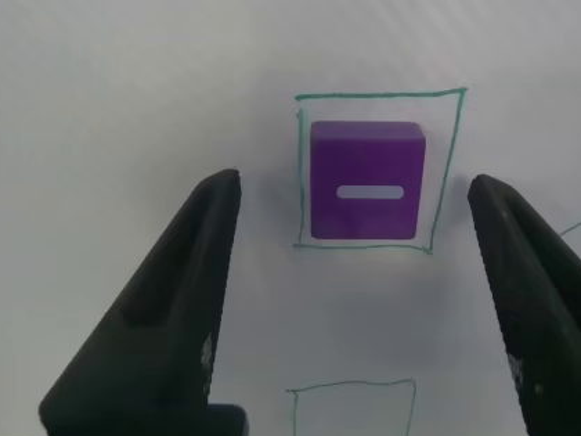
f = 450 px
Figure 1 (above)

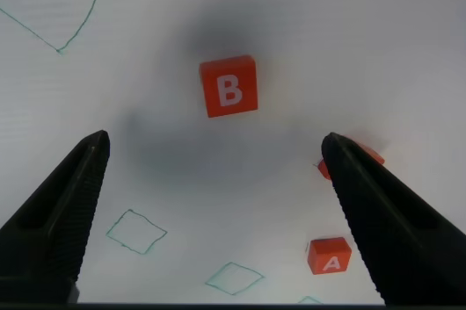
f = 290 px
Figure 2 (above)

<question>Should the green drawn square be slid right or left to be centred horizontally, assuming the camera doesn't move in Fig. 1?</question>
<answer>left</answer>
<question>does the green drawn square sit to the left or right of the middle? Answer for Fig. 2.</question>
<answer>left</answer>
